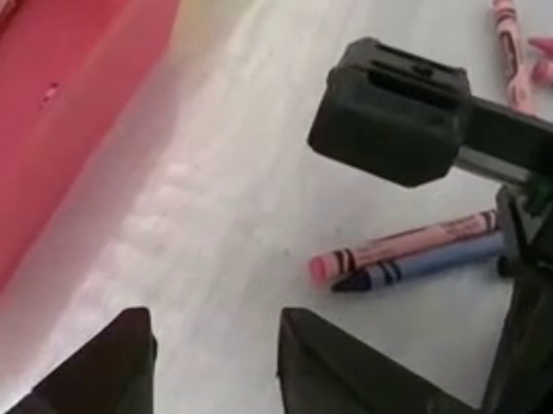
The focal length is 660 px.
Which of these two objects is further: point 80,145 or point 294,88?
point 294,88

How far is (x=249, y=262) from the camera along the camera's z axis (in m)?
0.238

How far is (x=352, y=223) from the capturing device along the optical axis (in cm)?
25.7

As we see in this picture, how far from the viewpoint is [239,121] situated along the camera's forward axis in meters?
0.270

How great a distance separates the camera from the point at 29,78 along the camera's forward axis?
0.839 ft

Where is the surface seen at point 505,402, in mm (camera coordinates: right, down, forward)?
(62, 54, 195)

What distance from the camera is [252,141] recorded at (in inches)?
10.50

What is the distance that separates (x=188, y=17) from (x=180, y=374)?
0.533ft

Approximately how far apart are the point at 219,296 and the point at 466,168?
9.1 centimetres

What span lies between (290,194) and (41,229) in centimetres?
9.4

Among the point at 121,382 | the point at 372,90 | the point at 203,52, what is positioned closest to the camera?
the point at 121,382

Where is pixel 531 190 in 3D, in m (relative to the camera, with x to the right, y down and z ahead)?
(0.062, -0.004, 0.180)

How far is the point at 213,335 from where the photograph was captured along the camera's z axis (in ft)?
0.722

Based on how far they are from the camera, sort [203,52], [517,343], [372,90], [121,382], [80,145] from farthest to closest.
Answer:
[203,52] > [80,145] > [517,343] > [372,90] > [121,382]

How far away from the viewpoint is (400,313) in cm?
24.1

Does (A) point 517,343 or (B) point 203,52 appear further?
(B) point 203,52

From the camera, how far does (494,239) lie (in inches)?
10.14

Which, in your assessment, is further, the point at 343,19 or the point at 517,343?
the point at 343,19

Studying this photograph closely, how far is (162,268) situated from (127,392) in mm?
156

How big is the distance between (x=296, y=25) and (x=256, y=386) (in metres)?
0.169

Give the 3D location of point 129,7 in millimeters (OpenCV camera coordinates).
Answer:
(-45, -61, 197)

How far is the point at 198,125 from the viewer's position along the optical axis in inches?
10.41

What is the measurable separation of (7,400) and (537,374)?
0.152 m
